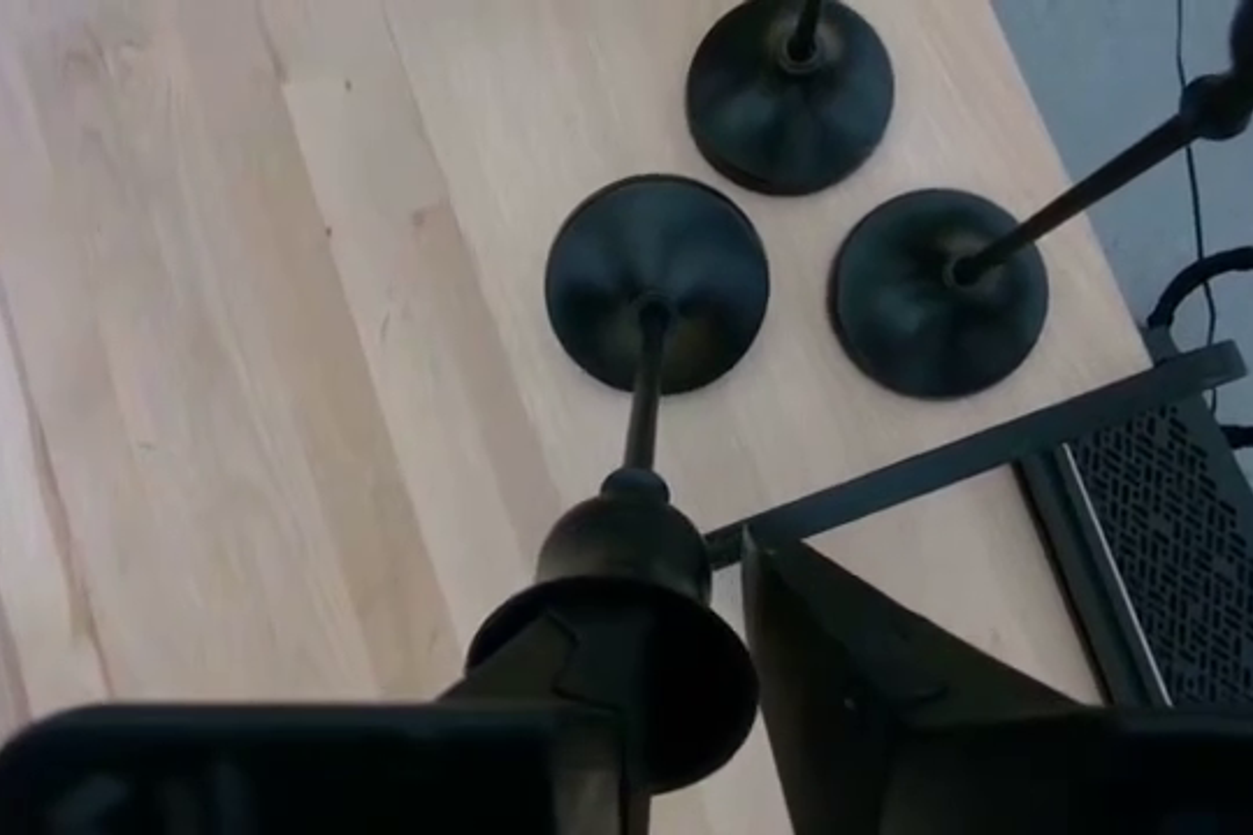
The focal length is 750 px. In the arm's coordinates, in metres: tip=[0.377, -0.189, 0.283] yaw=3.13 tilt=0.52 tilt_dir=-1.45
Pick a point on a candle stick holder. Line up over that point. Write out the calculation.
Candle stick holder: at (657, 284)
Where the gripper would land: (688, 540)
Error right in the image ≈ -0.009 m
Error up in the image ≈ 0.076 m
Image right, in the arm's axes = (cos(yaw), sin(yaw)) = (cos(3.13), sin(3.13)) = (-1.000, 0.012)
Image up, in the arm's axes = (-sin(yaw), cos(yaw)) = (-0.012, -1.000)
Move = error right × image right + error up × image up = -0.009 × (-1.000, 0.012) + 0.076 × (-0.012, -1.000) = (0.008, -0.076) m
Goal = tip + move = (0.377, -0.189) + (0.008, -0.076) = (0.385, -0.265) m
Length of the move = √(0.008² + (-0.076)²) = 0.076 m
Already lined up (within 0.02 m)? 0.076 ≥ 0.02, so no
